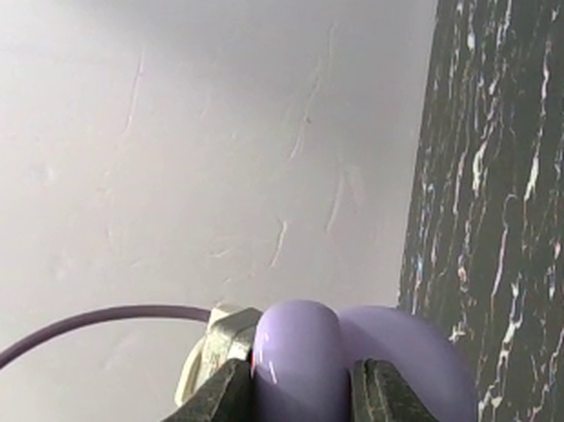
**Question:** Estimate depth: the spot at pixel (248, 200). Answer in a sentence.
**Answer:** It's roughly 84.1 centimetres from the lens.

**Question:** Please tell me the depth of the spot at pixel (6, 242) as seen from the camera. Tell me briefly.
**Answer:** Roughly 83.9 centimetres.

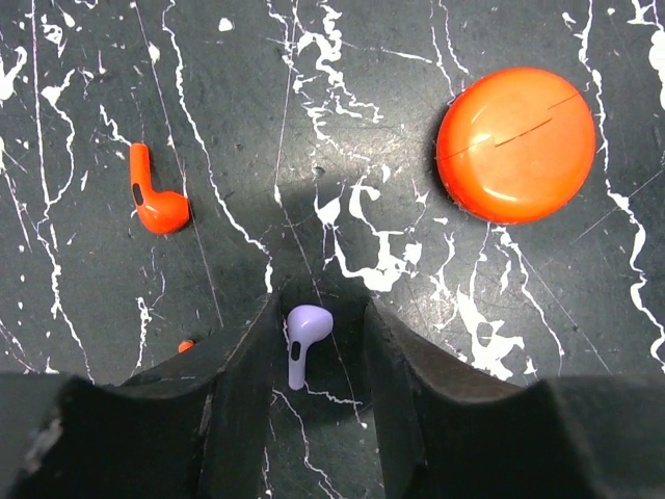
**Question:** Estimate depth: the spot at pixel (460, 300). Answer in a sentence.
**Answer:** It's roughly 15.2 centimetres from the lens.

**Question:** Please tell me the depth of the spot at pixel (139, 147) as seen from the camera. Tell me briefly.
**Answer:** Roughly 14.0 centimetres.

